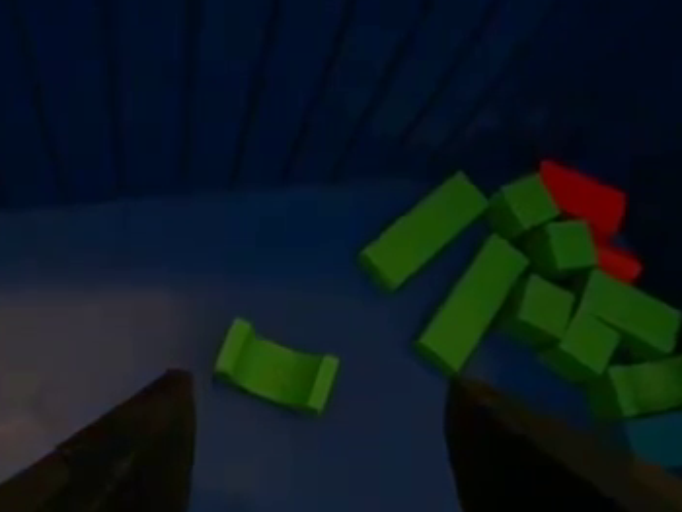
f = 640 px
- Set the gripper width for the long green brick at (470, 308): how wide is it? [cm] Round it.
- I'd put it at 3 cm.
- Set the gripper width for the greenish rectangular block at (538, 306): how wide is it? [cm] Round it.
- I'd put it at 3 cm.
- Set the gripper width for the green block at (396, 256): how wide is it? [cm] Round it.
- I'd put it at 3 cm.
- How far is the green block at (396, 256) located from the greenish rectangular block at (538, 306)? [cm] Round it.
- Straight line: 8 cm.
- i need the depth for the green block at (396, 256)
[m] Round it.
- Its depth is about 0.37 m.
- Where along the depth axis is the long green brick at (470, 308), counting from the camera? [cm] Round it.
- Roughly 36 cm.
